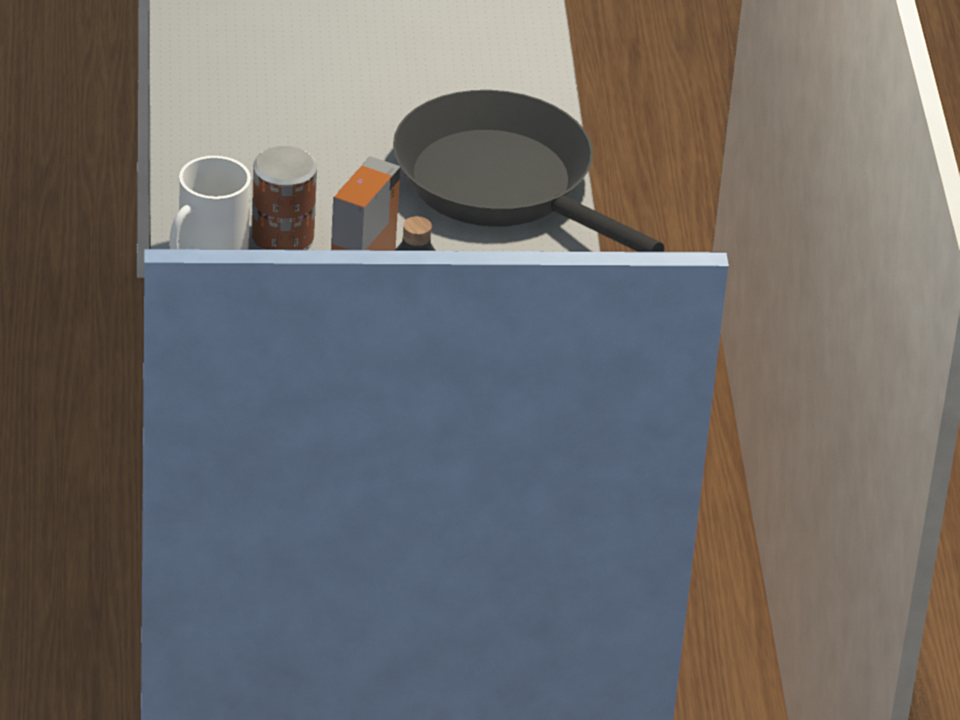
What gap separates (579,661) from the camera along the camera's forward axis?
13.767 feet

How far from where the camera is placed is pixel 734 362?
5.88 m

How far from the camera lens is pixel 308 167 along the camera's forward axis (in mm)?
4746

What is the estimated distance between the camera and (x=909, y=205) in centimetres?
457.4

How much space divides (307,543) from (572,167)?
1003 mm

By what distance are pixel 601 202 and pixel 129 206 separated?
2.351ft

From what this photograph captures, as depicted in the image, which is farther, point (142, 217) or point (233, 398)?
point (142, 217)

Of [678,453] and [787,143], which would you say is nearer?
[678,453]

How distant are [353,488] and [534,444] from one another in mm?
184

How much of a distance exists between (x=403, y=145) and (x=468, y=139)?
0.327ft

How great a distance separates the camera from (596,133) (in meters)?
6.39

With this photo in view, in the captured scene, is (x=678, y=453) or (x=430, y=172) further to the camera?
(x=430, y=172)

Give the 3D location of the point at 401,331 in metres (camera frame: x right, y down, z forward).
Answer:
(-0.075, -0.027, 3.905)

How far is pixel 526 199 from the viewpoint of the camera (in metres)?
4.90

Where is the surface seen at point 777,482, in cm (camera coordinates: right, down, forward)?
(39.8, 16.4, 549.0)

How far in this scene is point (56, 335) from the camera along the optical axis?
19.438ft

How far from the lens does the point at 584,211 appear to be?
4.81m
